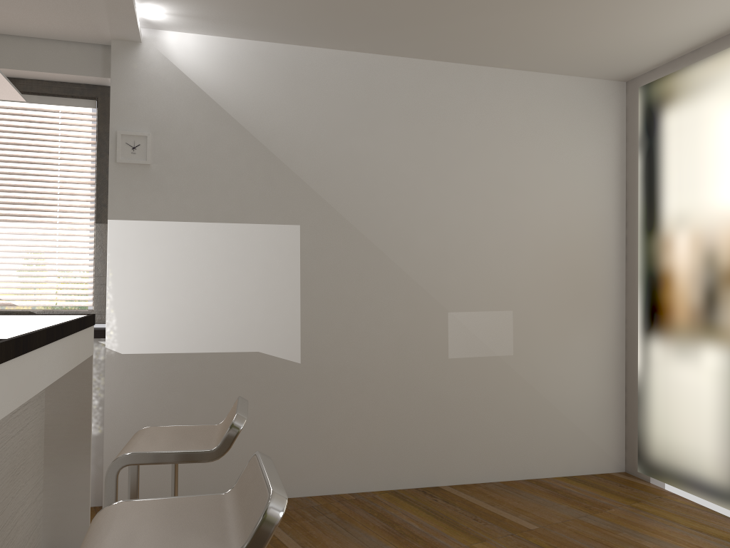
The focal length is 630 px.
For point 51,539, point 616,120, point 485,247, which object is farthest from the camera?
point 616,120

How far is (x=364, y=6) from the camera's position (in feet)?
10.9

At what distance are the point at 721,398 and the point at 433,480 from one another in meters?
1.77

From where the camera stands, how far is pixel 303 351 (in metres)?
3.85

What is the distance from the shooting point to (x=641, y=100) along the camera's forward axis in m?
4.31

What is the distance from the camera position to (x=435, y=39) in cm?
376

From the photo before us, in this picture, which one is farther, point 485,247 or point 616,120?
point 616,120

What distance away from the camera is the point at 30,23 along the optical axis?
3.39 metres

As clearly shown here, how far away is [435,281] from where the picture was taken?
409cm

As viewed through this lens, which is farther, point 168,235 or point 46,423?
point 168,235

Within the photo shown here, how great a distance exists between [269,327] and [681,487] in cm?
272

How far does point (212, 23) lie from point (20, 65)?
1.11 metres

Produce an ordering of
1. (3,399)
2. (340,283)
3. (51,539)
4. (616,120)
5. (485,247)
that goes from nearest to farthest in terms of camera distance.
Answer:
(3,399) → (51,539) → (340,283) → (485,247) → (616,120)

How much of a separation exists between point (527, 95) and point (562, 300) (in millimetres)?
1412

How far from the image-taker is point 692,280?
384 cm

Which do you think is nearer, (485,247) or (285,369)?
(285,369)

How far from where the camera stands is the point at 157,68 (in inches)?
144

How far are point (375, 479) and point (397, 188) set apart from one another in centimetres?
183

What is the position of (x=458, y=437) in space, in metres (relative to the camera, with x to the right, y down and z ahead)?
(0.61, 1.06, 4.11)

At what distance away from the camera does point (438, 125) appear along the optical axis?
4.11 metres

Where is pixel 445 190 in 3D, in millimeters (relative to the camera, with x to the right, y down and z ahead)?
(522, -541, 4116)

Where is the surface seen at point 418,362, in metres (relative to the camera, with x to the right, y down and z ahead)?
(0.34, 0.57, 4.05)

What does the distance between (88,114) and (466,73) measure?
239 centimetres
